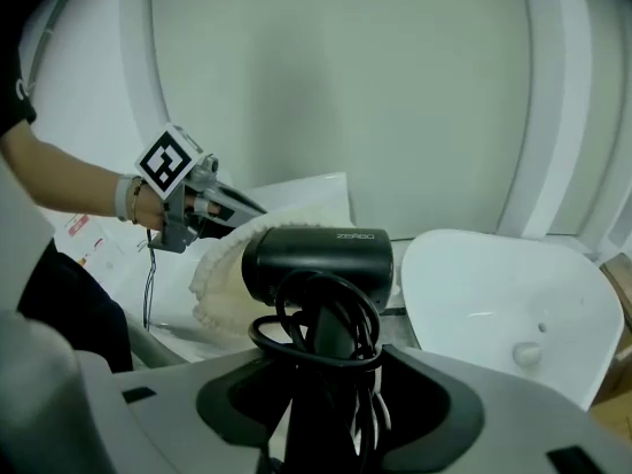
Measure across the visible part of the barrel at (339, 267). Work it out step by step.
True size ≈ 11.3 cm
Edge pixels: (242, 264), (392, 270)
Size in pixels = √((392 - 242)² + (270 - 264)²) = 150 px
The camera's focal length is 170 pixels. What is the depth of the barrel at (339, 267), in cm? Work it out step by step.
Depth = focal length · true size / size in pixels = 170 · 11.3 / 150 = 12.8 cm
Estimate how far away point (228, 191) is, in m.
0.235
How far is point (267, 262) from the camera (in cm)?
12.0
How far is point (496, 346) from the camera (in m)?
0.533
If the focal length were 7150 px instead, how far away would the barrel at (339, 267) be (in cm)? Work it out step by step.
Depth = focal length · true size / size in pixels = 7150 · 11.3 / 150 = 538.6 cm
